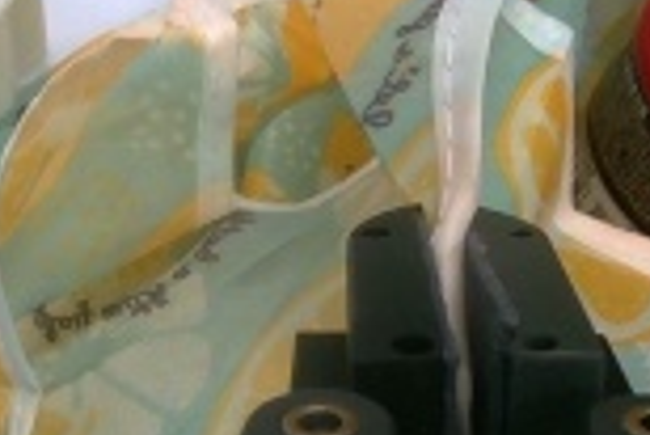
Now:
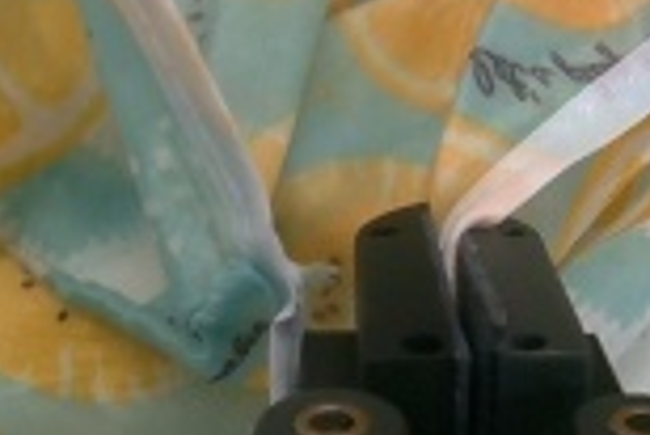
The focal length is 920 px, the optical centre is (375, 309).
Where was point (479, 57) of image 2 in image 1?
out of view
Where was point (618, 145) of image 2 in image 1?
out of view
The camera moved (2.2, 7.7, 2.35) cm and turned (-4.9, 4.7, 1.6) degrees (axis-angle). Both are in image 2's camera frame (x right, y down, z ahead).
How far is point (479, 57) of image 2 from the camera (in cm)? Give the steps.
Same point in image 1: out of view, so can't triangulate
Estimated depth ≈ 12.8 cm
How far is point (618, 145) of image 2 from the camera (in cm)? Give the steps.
Same point in image 1: out of view, so can't triangulate
Estimated depth ≈ 12.9 cm
